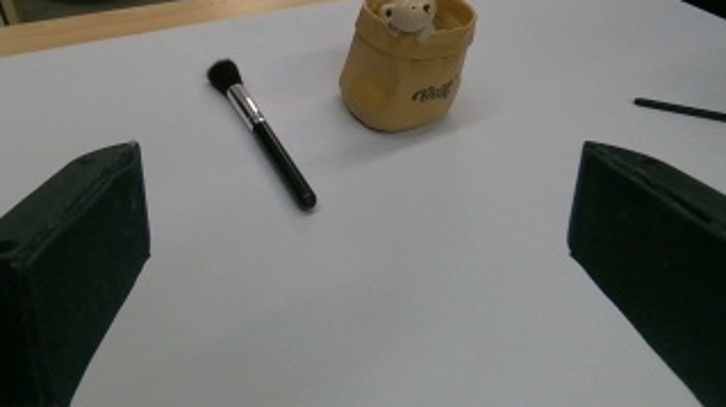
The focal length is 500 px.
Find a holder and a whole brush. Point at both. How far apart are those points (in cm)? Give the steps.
Holder: pixel (406, 60), depth ≈ 30.9 cm
Whole brush: pixel (262, 133), depth ≈ 32.0 cm
Gap in the image plane ≈ 10.1 cm
Depth gap = 32.0 - 30.9 = 1.1 cm
Distance = √(gap in the image plane² + depth gap²) = √(10.1² + 1.1²) = 10.2 cm
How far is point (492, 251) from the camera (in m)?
0.271
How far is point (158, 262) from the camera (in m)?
0.251
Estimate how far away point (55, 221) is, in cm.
6.8
